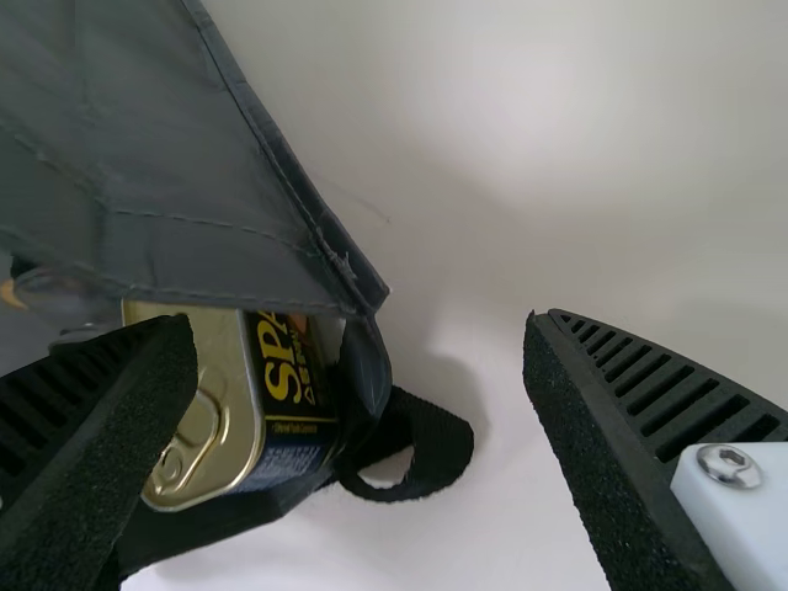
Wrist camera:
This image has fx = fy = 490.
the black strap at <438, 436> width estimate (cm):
3.3
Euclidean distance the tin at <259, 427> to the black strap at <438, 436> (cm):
5.8
